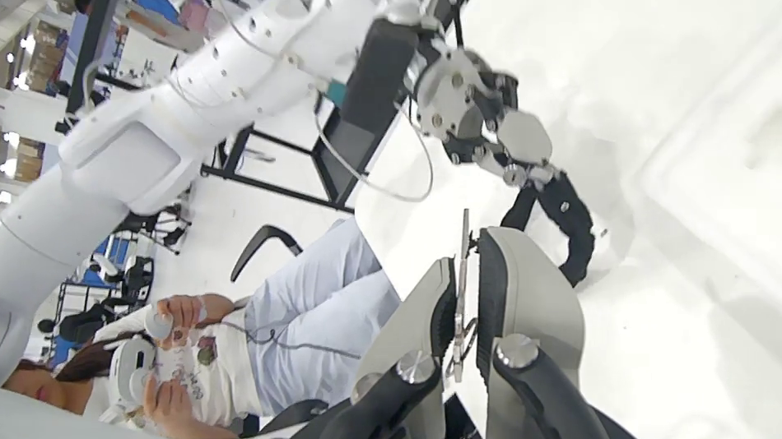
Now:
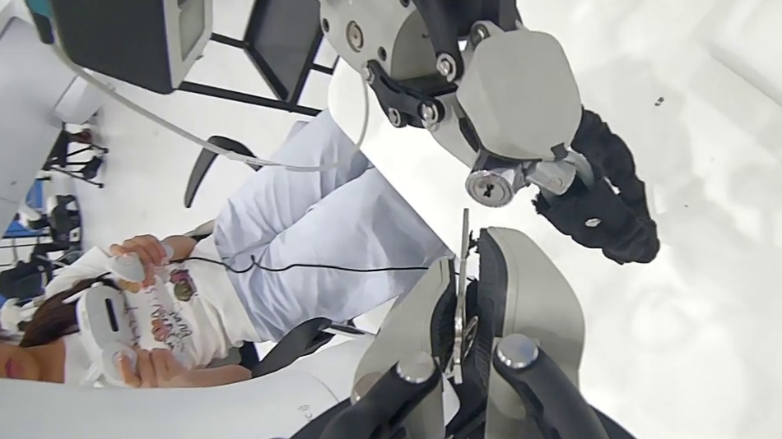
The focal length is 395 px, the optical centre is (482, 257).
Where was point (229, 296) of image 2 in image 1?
[243, 366]
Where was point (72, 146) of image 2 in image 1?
[162, 216]
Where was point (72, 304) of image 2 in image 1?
[110, 351]
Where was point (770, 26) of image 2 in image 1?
[684, 177]
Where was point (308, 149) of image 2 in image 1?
[337, 245]
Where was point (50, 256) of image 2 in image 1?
[116, 309]
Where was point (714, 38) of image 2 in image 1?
[639, 184]
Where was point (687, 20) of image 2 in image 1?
[629, 167]
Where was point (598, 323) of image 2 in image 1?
hidden
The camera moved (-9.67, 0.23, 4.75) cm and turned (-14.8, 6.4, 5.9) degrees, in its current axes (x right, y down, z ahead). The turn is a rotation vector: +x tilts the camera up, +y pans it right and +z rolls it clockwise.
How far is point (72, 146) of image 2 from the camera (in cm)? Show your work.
In image 1: (162, 216)
Lens distortion: too large to triangulate
Depth ≈ 315.2 cm
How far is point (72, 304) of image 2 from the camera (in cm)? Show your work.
In image 1: (110, 351)
Lens distortion: too large to triangulate
Depth ≈ 70.0 cm
